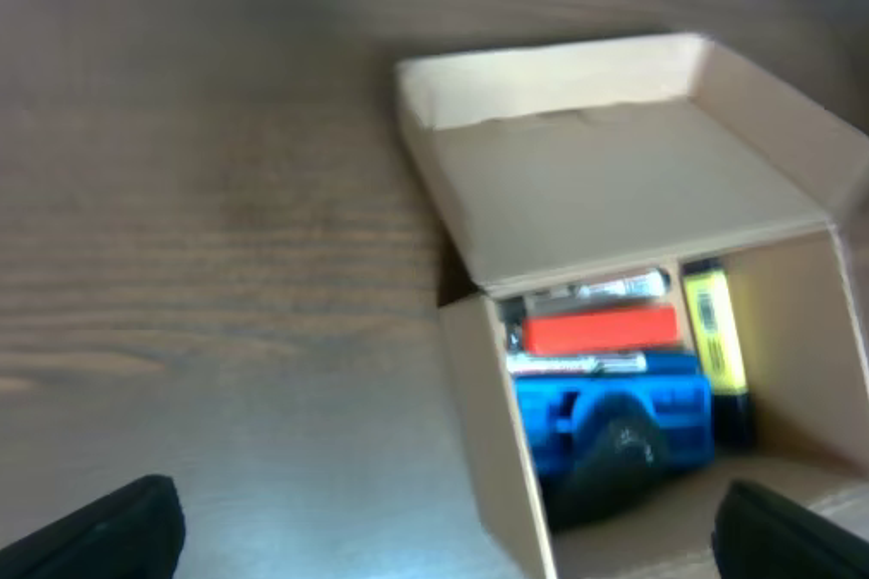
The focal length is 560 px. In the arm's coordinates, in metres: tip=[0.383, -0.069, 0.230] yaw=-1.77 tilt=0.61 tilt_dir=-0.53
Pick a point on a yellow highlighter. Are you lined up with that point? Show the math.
Yellow highlighter: at (704, 275)
Spot straight below the gripper: (352, 413)
Error right in the picture ≈ 0.220 m
Error up in the picture ≈ 0.086 m
Picture right, in the arm's axes = (cos(yaw), sin(yaw)) = (cos(-1.77), sin(-1.77)) = (-0.198, -0.980)
Picture up, in the arm's axes = (-sin(yaw), cos(yaw)) = (0.980, -0.198)
Move = error right × picture right + error up × picture up = 0.220 × (-0.198, -0.980) + 0.086 × (0.980, -0.198) = (0.041, -0.233) m
New position = tip + move = (0.383, -0.069) + (0.041, -0.233) = (0.424, -0.302) m
Distance to move = √(0.041² + (-0.233)²) = 0.237 m
Lined up (within 0.02 m)? 0.237 ≥ 0.02, so no
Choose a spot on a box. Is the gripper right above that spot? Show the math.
Box: at (624, 153)
Spot straight below the gripper: (352, 413)
Error right in the picture ≈ 0.147 m
Error up in the picture ≈ 0.149 m
Picture right, in the arm's axes = (cos(yaw), sin(yaw)) = (cos(-1.77), sin(-1.77)) = (-0.198, -0.980)
Picture up, in the arm's axes = (-sin(yaw), cos(yaw)) = (0.980, -0.198)
Move = error right × picture right + error up × picture up = 0.147 × (-0.198, -0.980) + 0.149 × (0.980, -0.198) = (0.117, -0.174) m
New position = tip + move = (0.383, -0.069) + (0.117, -0.174) = (0.500, -0.243) m
Distance to move = √(0.117² + (-0.174)²) = 0.210 m
Lined up (within 0.02 m)? 0.210 ≥ 0.02, so no
